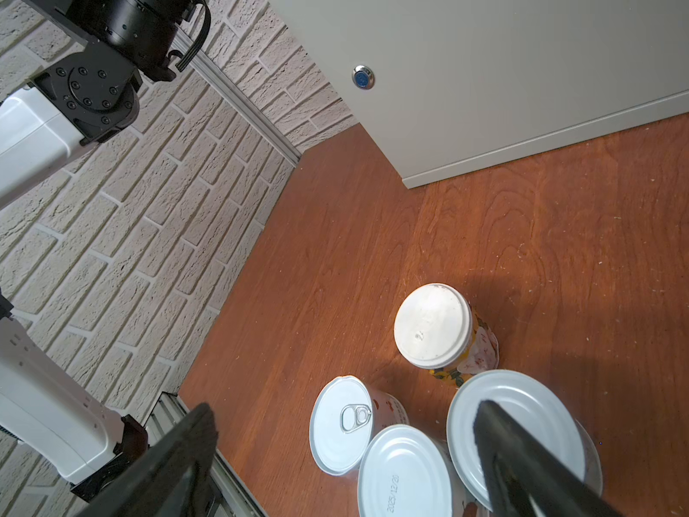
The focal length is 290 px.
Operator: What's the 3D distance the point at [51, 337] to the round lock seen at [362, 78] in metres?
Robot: ~0.740 m
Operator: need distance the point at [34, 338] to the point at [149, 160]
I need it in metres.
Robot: ~0.413 m
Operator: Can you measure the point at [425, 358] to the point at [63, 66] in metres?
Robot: ~0.380 m
